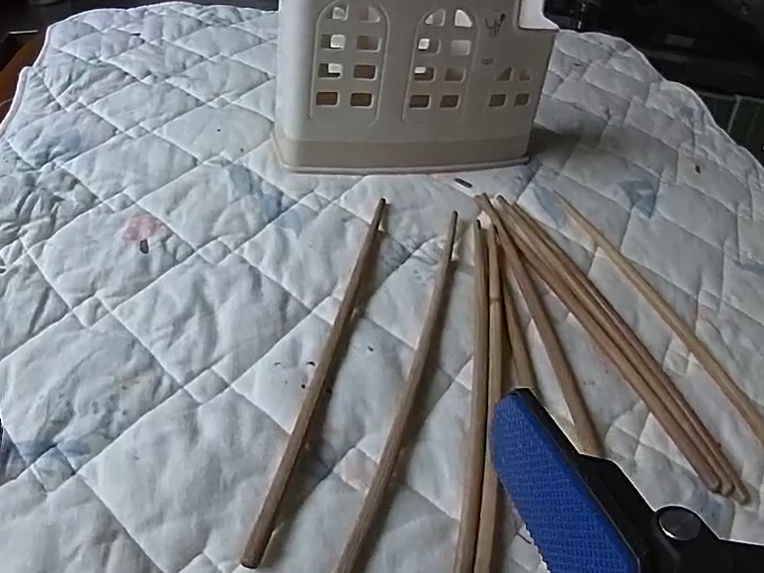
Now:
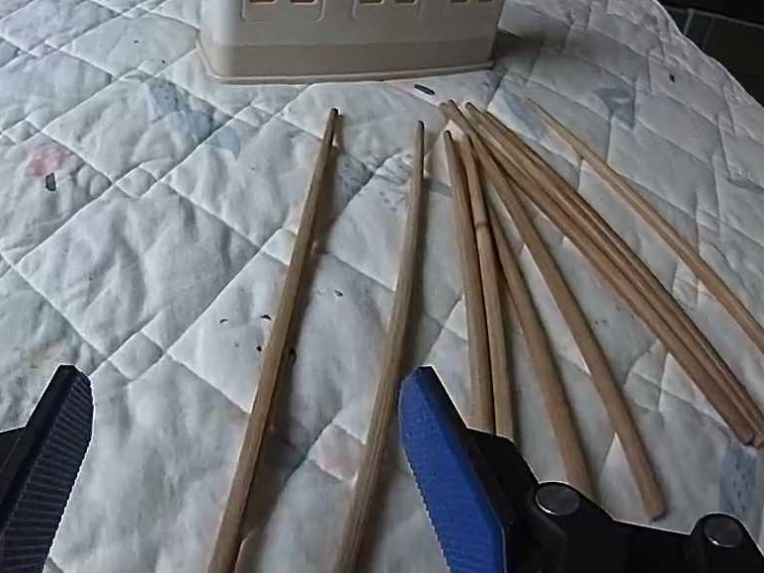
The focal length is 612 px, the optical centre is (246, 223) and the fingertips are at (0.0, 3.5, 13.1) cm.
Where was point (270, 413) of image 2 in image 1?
[306, 436]
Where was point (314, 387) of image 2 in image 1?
[344, 418]
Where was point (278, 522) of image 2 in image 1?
[304, 515]
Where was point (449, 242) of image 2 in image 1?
[467, 313]
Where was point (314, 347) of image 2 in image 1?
[347, 389]
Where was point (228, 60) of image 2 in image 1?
[296, 153]
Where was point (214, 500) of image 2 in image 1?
[257, 495]
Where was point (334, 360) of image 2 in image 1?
[361, 399]
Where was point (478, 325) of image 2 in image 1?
[481, 380]
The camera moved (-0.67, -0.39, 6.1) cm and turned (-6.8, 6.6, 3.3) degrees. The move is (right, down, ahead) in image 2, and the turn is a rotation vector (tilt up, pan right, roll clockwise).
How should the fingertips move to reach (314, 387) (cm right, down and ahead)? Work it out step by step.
Same point in image 1: (344, 418)
Lens distortion: too large to triangulate
Depth by eye ≈ 19.9 cm
Right of the camera ≈ 2.3 cm
Down from the camera ≈ 5.5 cm
Offset = (right, down, depth) − fingertips = (2.3, 5.5, 19.9) − (0.0, 3.5, 13.1) = (2.3, 2.0, 6.8) cm
Would closing now pinch that exact spot? no
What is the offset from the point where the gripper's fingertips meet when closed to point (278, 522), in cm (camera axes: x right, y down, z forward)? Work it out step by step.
Same point in image 1: (304, 515)
Lens distortion: large, but it has little effect on this depth
With the camera's turn undone = (304, 515) rotated by (6.8, -6.6, -3.3) degrees = (246, 427)
Parallax in y = 427 − 522 = -95 px
Pixels from centre = 427 − 223 = 204 px
Depth = (focal length × move down − pixels from centre × move ahead) ÷ parallax = (612 × (-0.39) − 204 × 6.1) ÷ (-95) = (-238.68 − 1244.4) ÷ (-95) = -1483.08 ÷ (-95) = 15.6 cm
Right of the camera ≈ 0.9 cm
Down from the camera ≈ 8.3 cm
Offset = (right, down, depth) − fingertips = (0.9, 8.3, 15.6) − (0.0, 3.5, 13.1) = (0.9, 4.8, 2.5) cm
Would closing now pinch that exact spot? no
